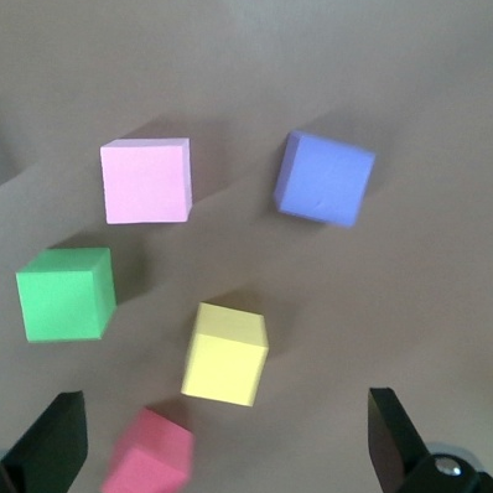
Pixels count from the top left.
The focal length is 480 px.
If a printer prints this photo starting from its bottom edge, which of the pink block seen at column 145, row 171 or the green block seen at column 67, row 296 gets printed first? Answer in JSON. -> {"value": "the green block"}
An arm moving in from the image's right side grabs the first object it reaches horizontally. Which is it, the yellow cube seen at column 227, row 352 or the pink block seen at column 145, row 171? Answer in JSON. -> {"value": "the yellow cube"}
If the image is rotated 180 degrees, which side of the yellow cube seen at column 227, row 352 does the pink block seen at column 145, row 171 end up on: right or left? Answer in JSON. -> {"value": "right"}
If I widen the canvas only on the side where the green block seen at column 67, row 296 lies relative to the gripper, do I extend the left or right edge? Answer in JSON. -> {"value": "left"}
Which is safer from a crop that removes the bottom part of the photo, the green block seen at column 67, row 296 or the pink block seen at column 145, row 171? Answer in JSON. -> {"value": "the pink block"}
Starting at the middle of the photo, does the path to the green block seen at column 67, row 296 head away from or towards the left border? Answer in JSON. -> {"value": "towards"}
